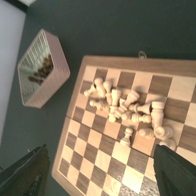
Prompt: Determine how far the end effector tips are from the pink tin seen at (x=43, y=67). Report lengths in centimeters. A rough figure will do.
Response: Approx. 44cm.

